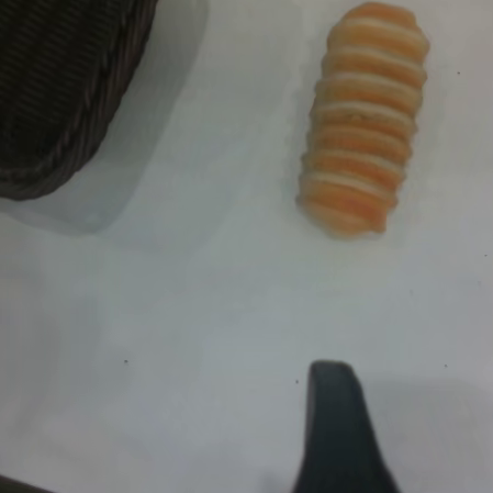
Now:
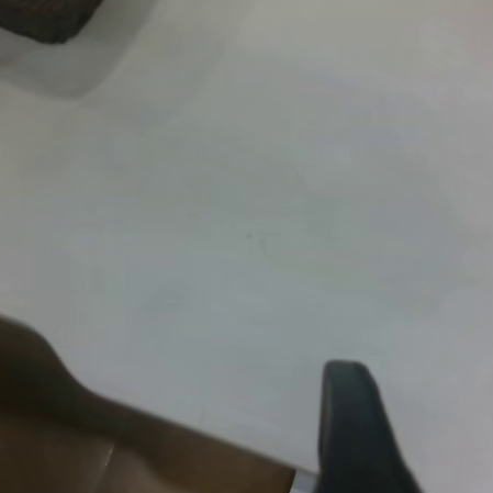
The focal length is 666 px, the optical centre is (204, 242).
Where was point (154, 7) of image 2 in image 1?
[171, 114]
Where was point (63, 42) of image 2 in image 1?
[78, 171]
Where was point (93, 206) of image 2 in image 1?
[128, 360]
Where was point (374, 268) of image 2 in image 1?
[440, 410]
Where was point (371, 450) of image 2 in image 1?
on the gripper
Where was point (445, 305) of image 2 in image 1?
out of view
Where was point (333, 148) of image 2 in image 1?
[383, 266]
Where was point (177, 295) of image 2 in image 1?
[223, 457]
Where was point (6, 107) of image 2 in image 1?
[28, 253]
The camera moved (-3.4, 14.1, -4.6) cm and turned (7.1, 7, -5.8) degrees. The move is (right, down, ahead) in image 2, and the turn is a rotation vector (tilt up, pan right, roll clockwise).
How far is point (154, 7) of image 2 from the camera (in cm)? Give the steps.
Same point in image 1: (171, 114)
Lens distortion: small
With the camera's turn undone = (171, 114) rotated by (-7.1, -7, 5.8) degrees = (99, 190)
Shift in y = 190 - 7 = 183 px
Pixels from centre = 190 - 242 = -52 px
Depth = (focal length * move down - pixels from centre * move ahead) / shift = (666 * 14.1 - (-52) * (-4.6)) / 183 = (9390.6 - 239.2) / 183 = 9151.4 / 183 = 50.0 cm
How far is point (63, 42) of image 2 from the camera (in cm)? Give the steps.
Same point in image 1: (78, 171)
Lens distortion: small
With the camera's turn undone = (78, 171) rotated by (-7.1, -7, 5.8) degrees = (-4, 236)
Shift in y = 236 - 42 = 194 px
Pixels from centre = 236 - 242 = -6 px
Depth = (focal length * move down - pixels from centre * move ahead) / shift = (666 * 14.1 - (-6) * (-4.6)) / 194 = (9390.6 - 27.6) / 194 = 9363 / 194 = 48.3 cm
